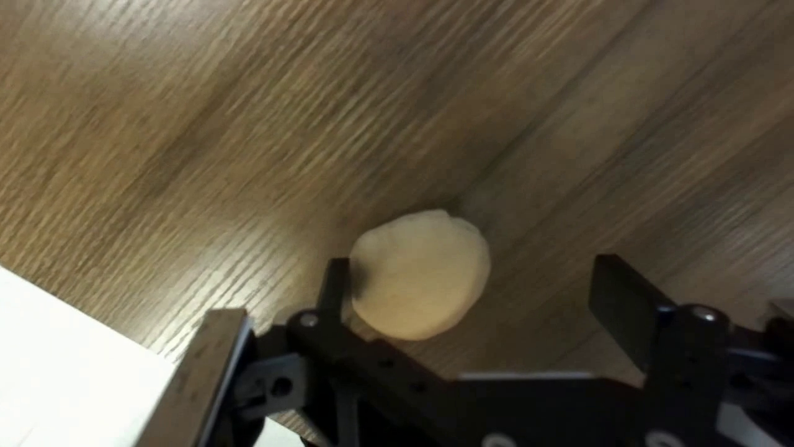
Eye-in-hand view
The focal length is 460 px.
In millimeters, what is the displacement from the camera's optical center to the tan plushie? Use the axes x right, y down, z forward.
(8, 16, 153)
